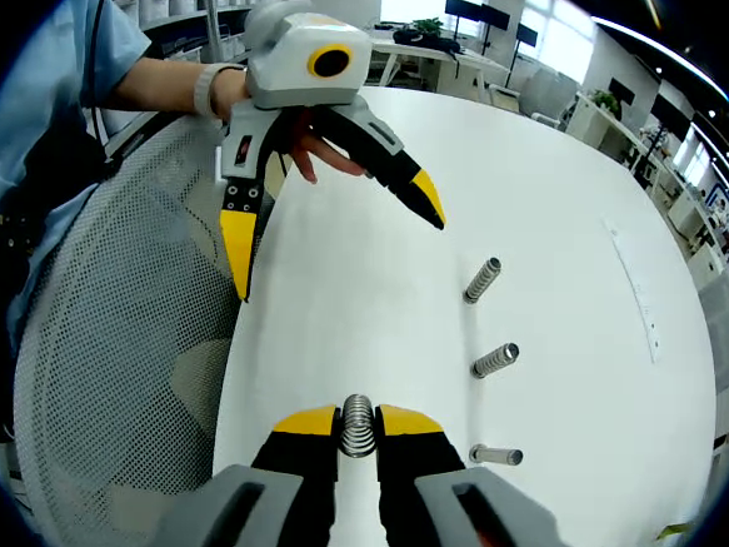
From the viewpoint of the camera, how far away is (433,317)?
23.6 cm

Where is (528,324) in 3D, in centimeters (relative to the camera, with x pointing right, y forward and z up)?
(17.2, 23.4, -5.2)

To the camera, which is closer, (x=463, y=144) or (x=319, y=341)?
(x=319, y=341)

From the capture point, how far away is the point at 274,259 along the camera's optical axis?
0.864 feet

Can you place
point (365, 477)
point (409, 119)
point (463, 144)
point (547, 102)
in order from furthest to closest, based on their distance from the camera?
point (547, 102) > point (409, 119) > point (463, 144) > point (365, 477)

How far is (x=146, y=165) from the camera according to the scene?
16.9 cm

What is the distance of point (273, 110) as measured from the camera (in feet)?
0.479

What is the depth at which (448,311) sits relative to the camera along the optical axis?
24.0cm

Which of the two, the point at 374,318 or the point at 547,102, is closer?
the point at 374,318

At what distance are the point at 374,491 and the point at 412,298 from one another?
17.5cm

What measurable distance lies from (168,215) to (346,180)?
22.7 cm

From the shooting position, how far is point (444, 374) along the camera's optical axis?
207 mm

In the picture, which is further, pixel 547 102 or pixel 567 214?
pixel 547 102

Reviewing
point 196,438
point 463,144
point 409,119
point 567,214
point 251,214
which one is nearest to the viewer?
point 251,214

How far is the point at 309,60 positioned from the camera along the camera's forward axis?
0.114 m

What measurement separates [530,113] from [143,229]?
234.2cm

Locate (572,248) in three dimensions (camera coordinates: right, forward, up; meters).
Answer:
(0.308, 0.301, 0.040)

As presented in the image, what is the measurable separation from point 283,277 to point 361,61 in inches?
7.97

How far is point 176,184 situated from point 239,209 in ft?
0.522

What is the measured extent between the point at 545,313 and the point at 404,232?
18.8 centimetres

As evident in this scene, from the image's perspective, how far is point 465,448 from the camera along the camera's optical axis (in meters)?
0.170

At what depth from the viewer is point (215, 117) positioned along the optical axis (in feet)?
0.581

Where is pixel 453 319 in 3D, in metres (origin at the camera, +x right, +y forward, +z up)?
(0.084, 0.235, -0.043)
